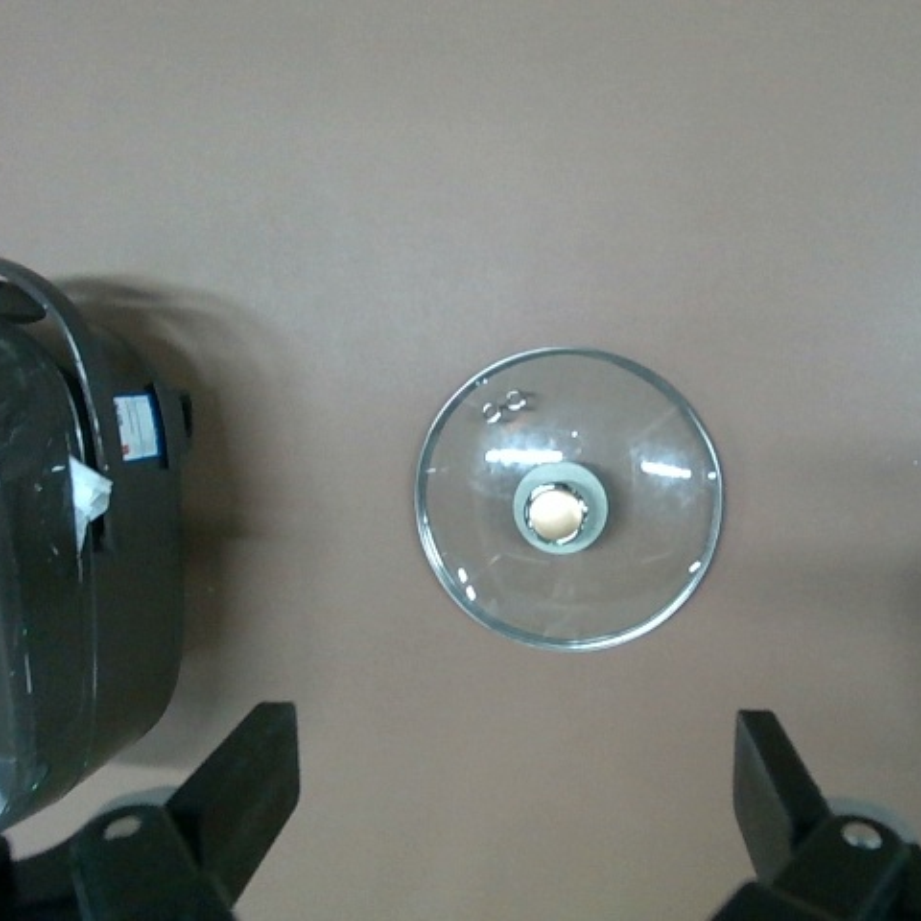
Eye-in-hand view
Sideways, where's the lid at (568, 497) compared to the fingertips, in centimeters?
1.3 cm to the right
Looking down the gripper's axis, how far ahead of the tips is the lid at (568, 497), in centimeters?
36.9 cm
